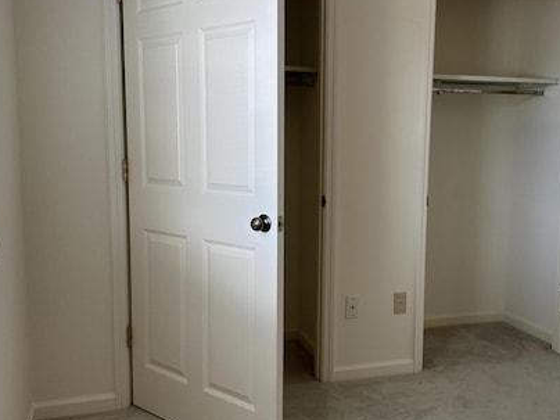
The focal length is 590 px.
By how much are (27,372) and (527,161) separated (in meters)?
3.16

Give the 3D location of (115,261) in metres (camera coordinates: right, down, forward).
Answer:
(-0.74, 0.23, 2.74)

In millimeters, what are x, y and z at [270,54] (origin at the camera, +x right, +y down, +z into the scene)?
(-29, -548, 2125)

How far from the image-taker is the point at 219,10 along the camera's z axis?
229 centimetres

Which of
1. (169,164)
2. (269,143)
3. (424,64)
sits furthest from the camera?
(424,64)

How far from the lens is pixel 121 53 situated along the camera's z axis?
2.67 meters

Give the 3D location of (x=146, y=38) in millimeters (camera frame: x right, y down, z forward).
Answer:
(-560, -724, 2578)

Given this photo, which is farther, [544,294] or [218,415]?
[544,294]

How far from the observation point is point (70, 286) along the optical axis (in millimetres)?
2702

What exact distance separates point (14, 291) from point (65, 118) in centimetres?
77

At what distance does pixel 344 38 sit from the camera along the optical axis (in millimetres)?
2973

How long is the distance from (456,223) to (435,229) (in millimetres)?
156

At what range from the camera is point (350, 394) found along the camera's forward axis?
9.56 feet

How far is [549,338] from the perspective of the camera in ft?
11.8

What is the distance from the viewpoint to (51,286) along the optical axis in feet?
8.79

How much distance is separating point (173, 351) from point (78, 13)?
4.92ft

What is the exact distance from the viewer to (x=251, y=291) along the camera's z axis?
7.38 feet

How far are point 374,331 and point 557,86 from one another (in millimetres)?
1886

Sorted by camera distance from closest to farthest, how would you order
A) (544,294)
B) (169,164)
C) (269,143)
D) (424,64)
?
(269,143)
(169,164)
(424,64)
(544,294)

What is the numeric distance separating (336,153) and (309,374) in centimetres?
120

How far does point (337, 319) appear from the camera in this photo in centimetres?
310

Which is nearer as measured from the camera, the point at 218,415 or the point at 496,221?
the point at 218,415
